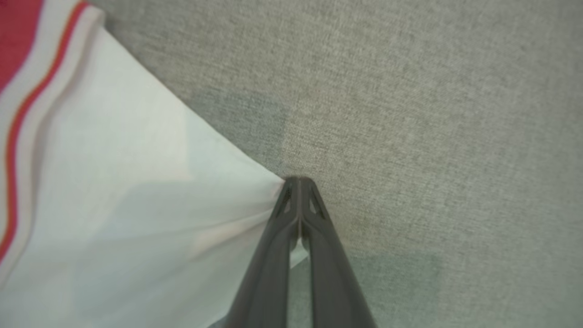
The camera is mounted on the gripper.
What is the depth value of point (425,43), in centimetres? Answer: 8.7 centimetres
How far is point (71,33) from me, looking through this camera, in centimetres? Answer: 6.4 centimetres
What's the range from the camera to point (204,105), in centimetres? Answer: 7.5 centimetres
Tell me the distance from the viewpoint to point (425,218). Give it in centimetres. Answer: 10.0 centimetres
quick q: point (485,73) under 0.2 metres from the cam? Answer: yep
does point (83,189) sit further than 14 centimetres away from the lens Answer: nope
